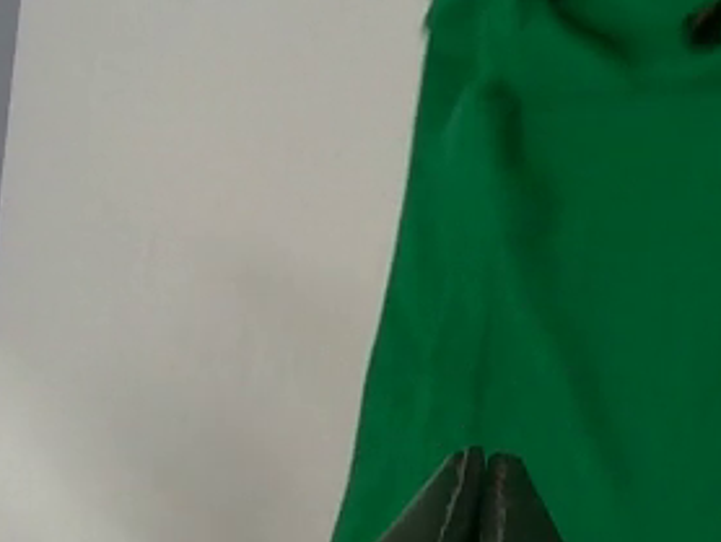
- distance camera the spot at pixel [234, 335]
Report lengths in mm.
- About 507 millimetres.
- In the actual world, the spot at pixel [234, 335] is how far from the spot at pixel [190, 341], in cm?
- Around 4.7 centimetres.
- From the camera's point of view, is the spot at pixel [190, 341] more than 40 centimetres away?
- yes
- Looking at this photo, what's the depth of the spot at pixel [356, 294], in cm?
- 42.5 centimetres.
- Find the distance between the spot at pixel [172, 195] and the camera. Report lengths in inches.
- Approximately 22.4 inches.
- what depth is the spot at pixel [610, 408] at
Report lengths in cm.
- It's about 30.4 centimetres away.
